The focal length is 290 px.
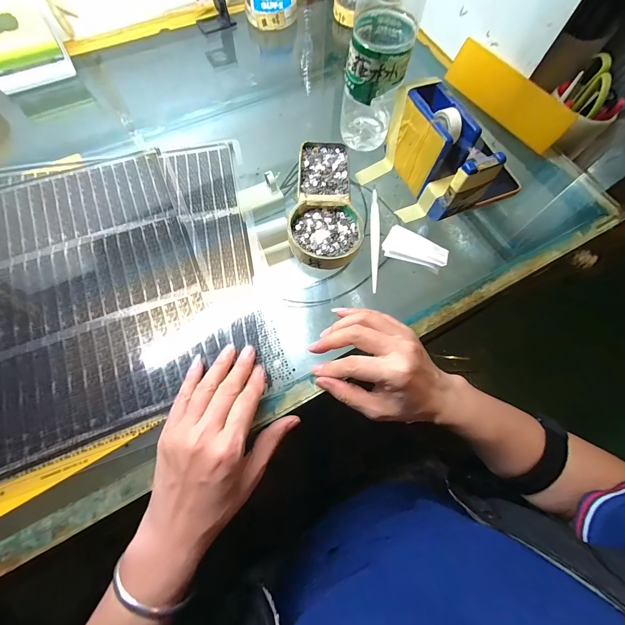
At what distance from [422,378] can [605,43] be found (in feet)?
1.735

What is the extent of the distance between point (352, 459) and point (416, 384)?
28.9cm

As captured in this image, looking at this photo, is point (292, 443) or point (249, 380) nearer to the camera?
point (249, 380)

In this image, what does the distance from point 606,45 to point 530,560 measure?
61.0cm

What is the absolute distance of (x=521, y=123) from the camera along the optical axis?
0.392 m

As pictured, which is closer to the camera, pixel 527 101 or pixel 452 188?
pixel 452 188

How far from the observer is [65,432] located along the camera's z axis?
255 mm

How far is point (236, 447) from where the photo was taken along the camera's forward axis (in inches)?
8.43

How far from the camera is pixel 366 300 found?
490 millimetres

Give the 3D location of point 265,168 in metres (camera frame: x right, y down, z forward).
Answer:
(-0.097, -0.297, 0.596)

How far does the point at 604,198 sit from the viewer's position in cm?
37.0

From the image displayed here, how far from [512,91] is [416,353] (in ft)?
1.311

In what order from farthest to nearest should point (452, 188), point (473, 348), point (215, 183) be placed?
point (473, 348), point (215, 183), point (452, 188)

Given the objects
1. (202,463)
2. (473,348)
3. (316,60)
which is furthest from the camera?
(473,348)

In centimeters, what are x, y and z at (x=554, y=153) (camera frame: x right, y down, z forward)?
(33.1, -21.6, 39.5)

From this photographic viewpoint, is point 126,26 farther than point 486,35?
Yes

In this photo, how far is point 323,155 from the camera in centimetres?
36.4

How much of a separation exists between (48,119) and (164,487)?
0.619 m

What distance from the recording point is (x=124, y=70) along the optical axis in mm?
511

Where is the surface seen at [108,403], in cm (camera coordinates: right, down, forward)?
(-24.1, 10.7, 34.2)

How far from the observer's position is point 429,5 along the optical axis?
0.451m

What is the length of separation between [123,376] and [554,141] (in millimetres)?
638

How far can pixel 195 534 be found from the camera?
0.205 m
